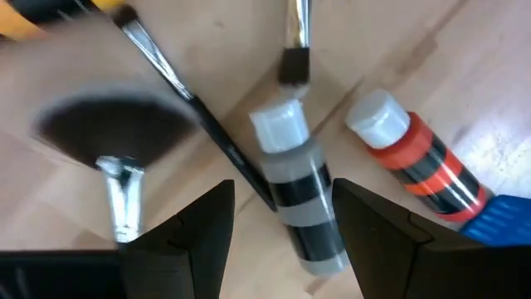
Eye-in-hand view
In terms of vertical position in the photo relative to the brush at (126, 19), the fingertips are further down.
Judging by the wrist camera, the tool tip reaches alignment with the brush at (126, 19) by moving up.
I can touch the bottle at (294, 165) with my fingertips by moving 3 mm right, 2 mm up and 22 mm forward.
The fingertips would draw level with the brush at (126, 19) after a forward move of 42 mm.
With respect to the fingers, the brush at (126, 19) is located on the left.
